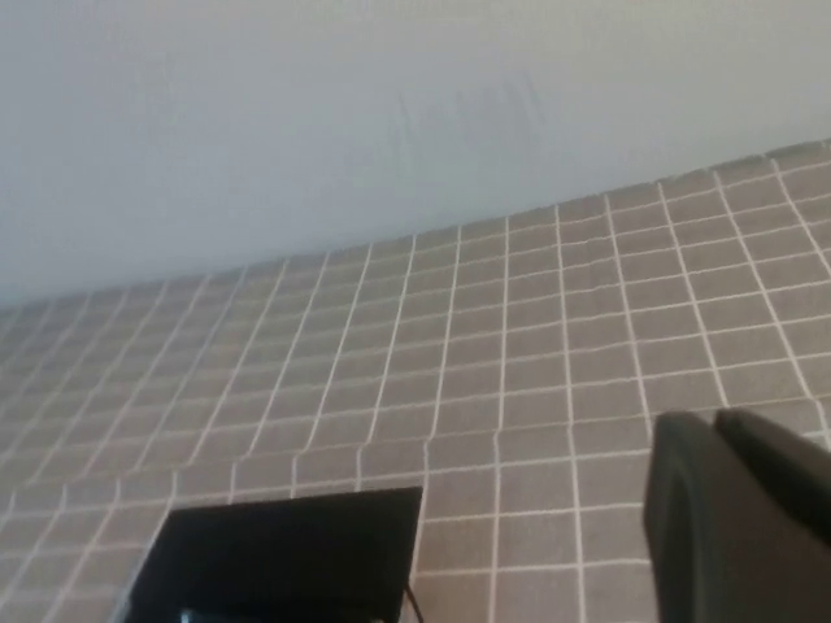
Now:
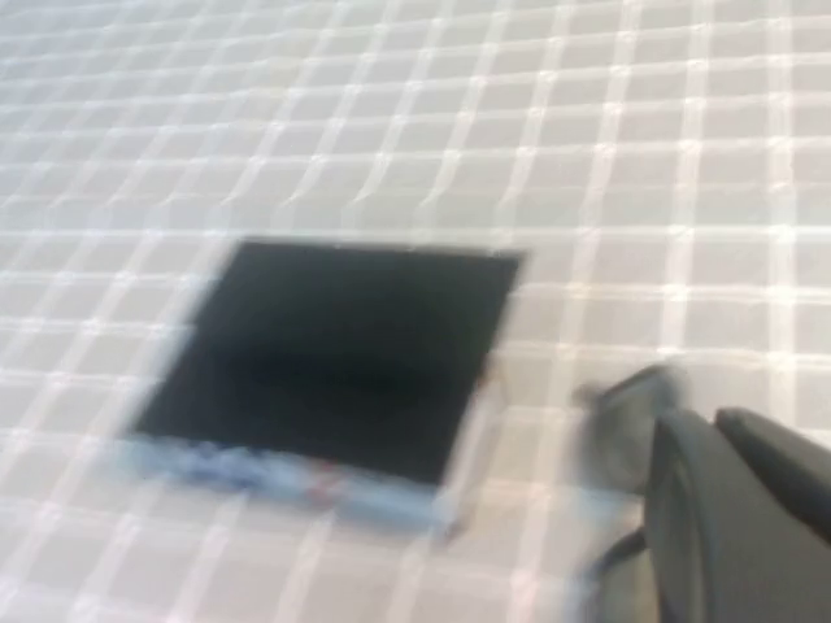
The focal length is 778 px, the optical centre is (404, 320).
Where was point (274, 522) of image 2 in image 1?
out of view
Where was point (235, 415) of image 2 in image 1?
out of view
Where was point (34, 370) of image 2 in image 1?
out of view
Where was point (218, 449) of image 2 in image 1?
out of view
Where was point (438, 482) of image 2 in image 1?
out of view
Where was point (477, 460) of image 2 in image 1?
out of view
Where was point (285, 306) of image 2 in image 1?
[239, 560]
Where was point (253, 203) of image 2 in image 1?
[205, 470]
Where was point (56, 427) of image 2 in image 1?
out of view
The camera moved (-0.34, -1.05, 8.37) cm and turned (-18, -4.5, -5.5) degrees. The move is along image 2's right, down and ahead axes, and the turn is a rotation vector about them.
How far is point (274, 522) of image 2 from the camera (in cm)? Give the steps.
Match in image 1: out of view, so can't triangulate
Estimated depth ≈ 35.9 cm
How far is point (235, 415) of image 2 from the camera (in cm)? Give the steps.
Match in image 1: out of view, so can't triangulate
Estimated depth ≈ 37.0 cm
